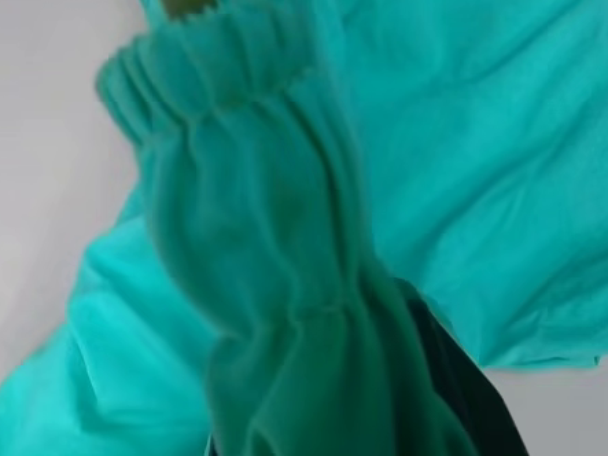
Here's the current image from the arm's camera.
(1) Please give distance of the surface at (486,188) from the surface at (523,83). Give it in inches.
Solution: 1.6 inches
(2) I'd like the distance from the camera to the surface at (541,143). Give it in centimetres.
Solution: 19.0 centimetres
